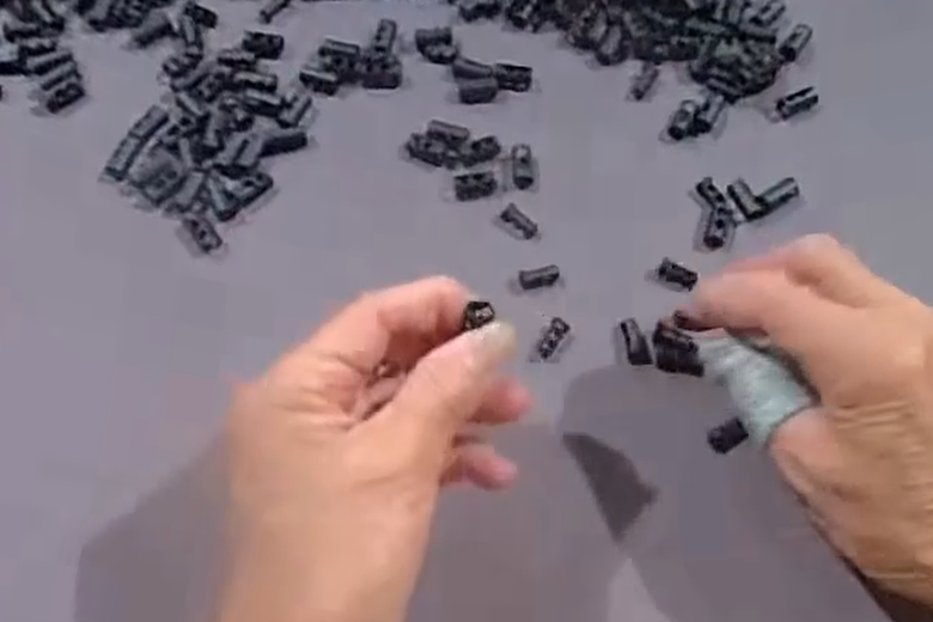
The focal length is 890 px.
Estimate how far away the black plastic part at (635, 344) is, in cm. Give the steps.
Opposite edges: (629, 318), (642, 366)
True size ~ 2.0 cm
Size in pixels = sqrt((642 - 629)**2 + (366 - 318)**2) = 50 px
Depth = focal length * true size / size in pixels = 890 * 2.0 / 50 = 35.6 cm
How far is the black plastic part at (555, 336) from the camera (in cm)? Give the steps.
Opposite edges: (564, 319), (539, 359)
True size ~ 1.9 cm
Size in pixels = sqrt((564 - 539)**2 + (359 - 319)**2) = 47 px
Depth = focal length * true size / size in pixels = 890 * 1.9 / 47 = 36.0 cm
